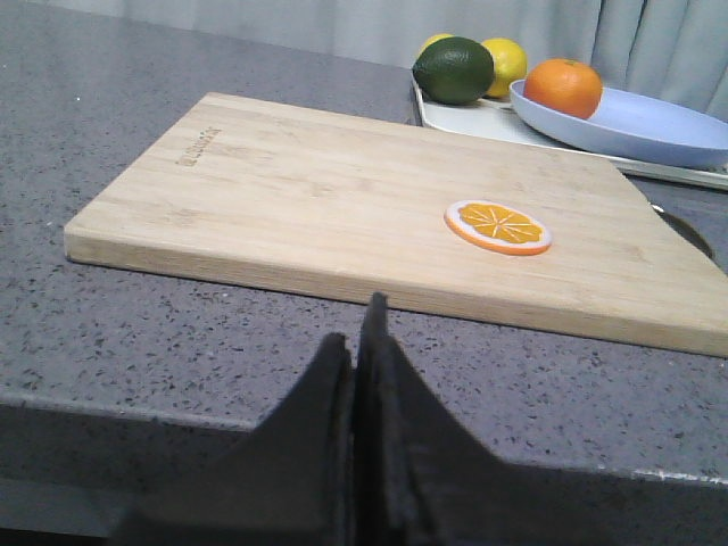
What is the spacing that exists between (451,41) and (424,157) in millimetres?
239

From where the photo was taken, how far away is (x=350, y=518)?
8.6 cm

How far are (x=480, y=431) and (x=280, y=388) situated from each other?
0.073 meters

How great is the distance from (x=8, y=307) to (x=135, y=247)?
5.2 cm

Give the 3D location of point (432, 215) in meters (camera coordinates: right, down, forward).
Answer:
(0.038, -0.018, 0.312)

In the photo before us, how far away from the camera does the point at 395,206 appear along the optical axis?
316 mm

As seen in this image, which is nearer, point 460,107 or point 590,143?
point 590,143

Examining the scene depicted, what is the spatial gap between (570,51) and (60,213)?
0.675 metres

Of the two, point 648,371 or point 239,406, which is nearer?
point 239,406

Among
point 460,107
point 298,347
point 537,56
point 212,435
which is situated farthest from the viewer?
point 537,56

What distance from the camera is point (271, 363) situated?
211 millimetres

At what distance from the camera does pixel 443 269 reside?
263 millimetres

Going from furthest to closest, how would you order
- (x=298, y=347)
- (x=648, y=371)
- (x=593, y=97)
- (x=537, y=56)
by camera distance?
(x=537, y=56) > (x=593, y=97) > (x=648, y=371) > (x=298, y=347)

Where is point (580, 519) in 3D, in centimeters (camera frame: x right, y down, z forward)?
(2.3, 2.9, 6.1)

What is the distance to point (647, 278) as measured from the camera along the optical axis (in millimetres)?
289

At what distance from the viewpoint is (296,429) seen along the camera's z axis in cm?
8.0

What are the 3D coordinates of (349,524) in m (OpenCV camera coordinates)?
(-0.002, 0.040, 0.081)

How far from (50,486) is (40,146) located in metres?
0.232

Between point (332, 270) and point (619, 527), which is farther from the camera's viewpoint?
point (332, 270)

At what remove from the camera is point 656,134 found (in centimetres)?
61.8

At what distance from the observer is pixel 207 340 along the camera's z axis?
0.712ft

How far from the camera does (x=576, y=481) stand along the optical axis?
193 mm

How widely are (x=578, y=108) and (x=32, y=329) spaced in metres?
0.509
